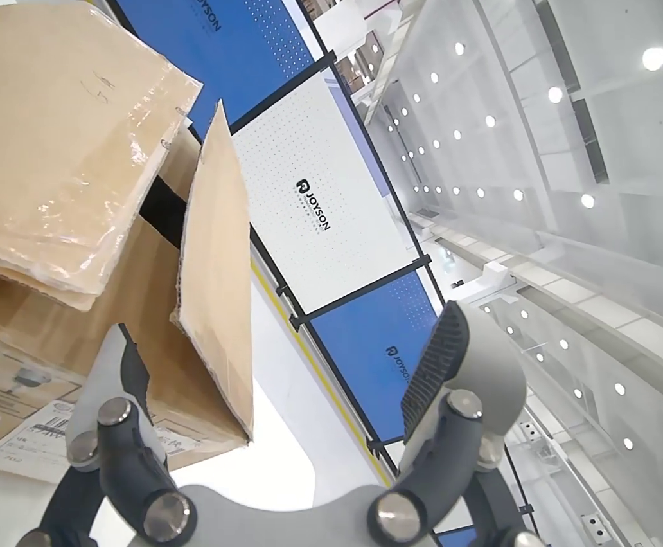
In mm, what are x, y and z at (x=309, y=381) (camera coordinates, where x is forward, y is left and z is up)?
(2223, 168, -820)

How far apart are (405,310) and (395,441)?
1.291m

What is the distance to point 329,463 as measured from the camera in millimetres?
1919

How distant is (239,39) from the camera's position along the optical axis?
2027 mm

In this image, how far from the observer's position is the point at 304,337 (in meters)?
2.556

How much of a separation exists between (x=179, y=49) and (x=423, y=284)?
242.9 centimetres

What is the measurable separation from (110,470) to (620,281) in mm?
6807

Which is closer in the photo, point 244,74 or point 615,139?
point 244,74

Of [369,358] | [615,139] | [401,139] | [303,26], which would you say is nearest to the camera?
[303,26]

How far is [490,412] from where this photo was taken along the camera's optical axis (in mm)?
85

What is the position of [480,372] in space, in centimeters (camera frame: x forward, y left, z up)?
(8.6, -4.0, -2.8)

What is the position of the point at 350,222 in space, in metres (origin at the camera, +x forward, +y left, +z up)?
(2.370, -0.126, 0.347)

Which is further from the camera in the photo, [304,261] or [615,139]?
[615,139]

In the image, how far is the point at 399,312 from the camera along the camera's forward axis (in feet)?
8.235

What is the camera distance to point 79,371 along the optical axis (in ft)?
0.352

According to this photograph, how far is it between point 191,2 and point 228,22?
0.946ft

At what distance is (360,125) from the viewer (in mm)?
2202

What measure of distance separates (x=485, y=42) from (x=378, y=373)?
595.3cm

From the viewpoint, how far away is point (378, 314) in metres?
2.530

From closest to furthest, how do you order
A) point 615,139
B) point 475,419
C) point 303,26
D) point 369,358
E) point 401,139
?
point 475,419, point 303,26, point 369,358, point 615,139, point 401,139

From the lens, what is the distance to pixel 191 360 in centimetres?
16.5

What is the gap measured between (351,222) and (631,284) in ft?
16.931
